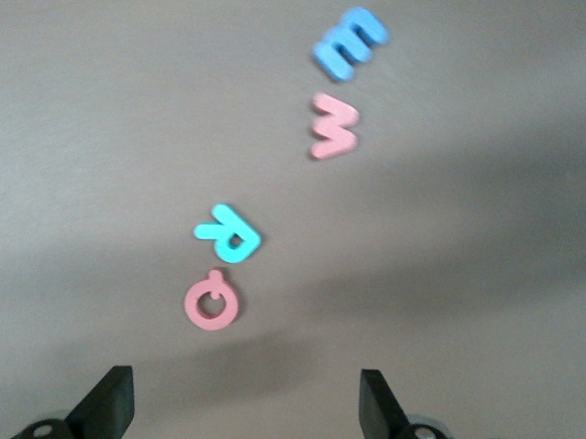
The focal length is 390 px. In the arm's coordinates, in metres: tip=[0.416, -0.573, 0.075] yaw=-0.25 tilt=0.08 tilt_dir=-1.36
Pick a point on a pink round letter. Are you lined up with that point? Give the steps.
Pink round letter: pixel (214, 303)
Where the gripper would land: (250, 318)
Error right in the image ~ -0.023 m
Error up in the image ~ 0.011 m
Image right, in the arm's axes = (cos(yaw), sin(yaw)) = (cos(-0.25), sin(-0.25)) = (0.969, -0.247)
Image up, in the arm's axes = (-sin(yaw), cos(yaw)) = (0.247, 0.969)
Move = error right * image right + error up * image up = -0.023 * (0.969, -0.247) + 0.011 * (0.247, 0.969) = (-0.020, 0.016) m
New position = tip + move = (0.416, -0.573) + (-0.020, 0.016) = (0.396, -0.557) m
Distance to move = sqrt((-0.020)**2 + 0.016**2) = 0.026 m
Lined up (within 0.02 m)? 0.026 >= 0.02, so no
